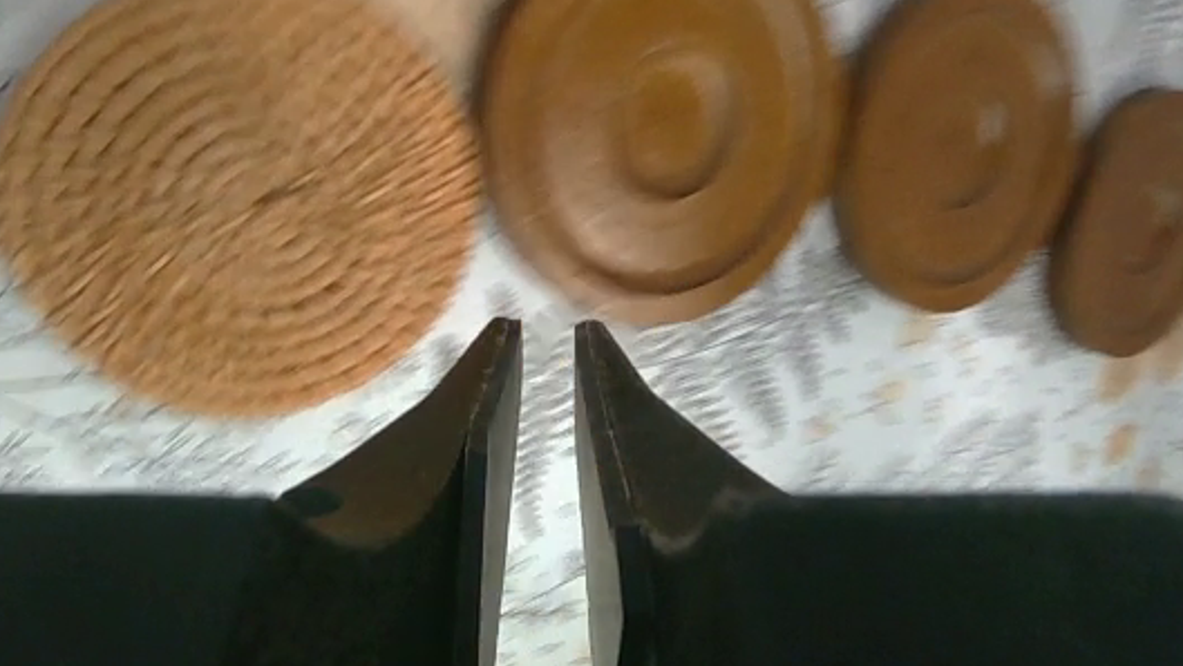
the tan woven coaster located at (238, 168) width	9.4cm
the tan woven coaster located at (238, 168) z-depth	18.1cm
